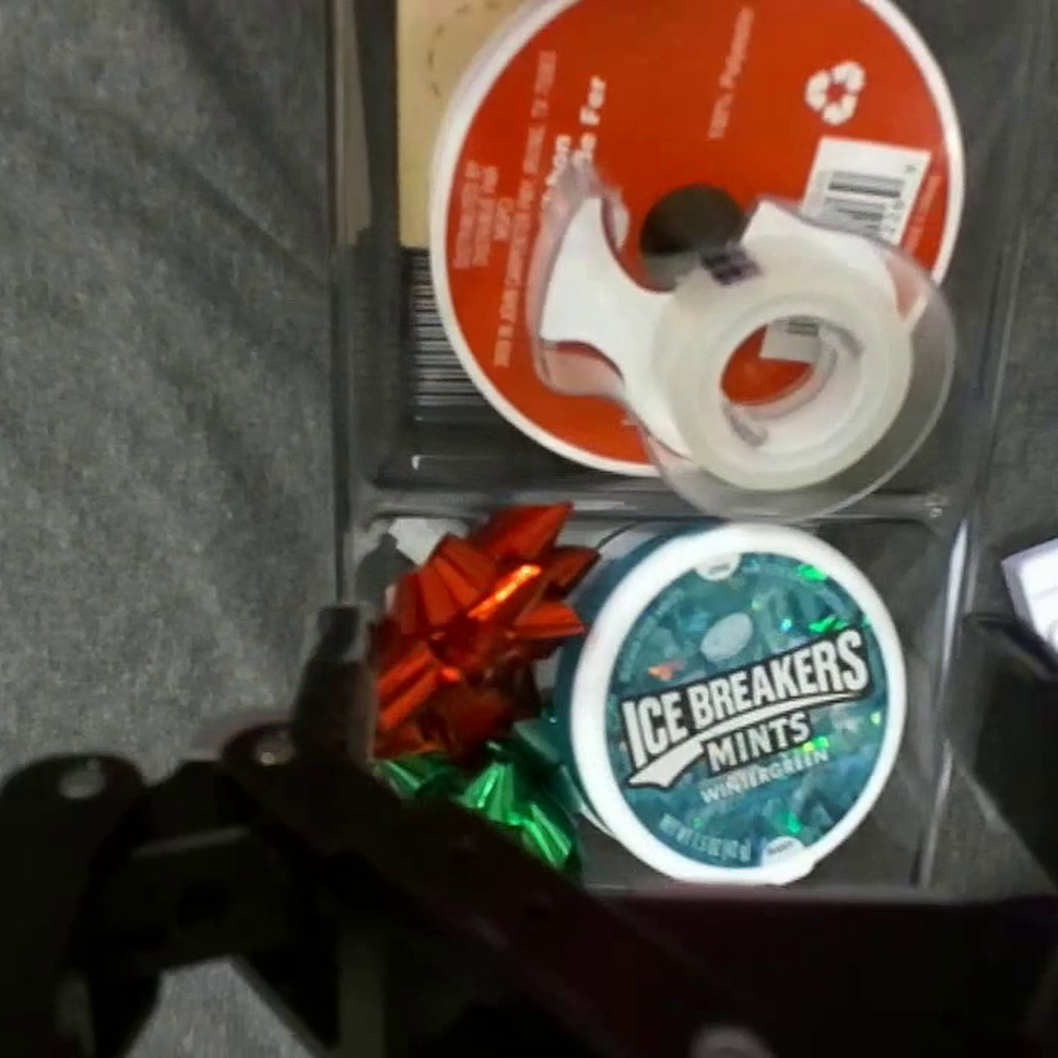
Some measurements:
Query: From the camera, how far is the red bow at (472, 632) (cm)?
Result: 22.3 centimeters
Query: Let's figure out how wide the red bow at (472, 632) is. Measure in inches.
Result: 1.3 inches
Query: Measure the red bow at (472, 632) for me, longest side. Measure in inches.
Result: 2.5 inches
